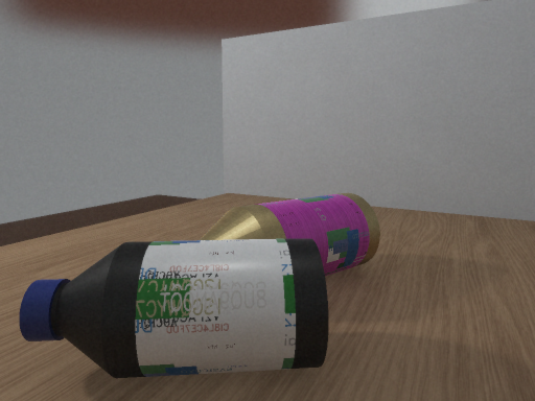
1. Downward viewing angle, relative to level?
10 degrees
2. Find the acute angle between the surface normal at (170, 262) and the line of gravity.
29 degrees
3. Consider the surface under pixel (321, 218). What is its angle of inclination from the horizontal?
47 degrees
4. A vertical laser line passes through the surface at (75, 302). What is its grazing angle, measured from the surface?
27 degrees
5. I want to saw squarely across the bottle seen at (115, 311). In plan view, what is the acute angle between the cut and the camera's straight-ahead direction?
5 degrees
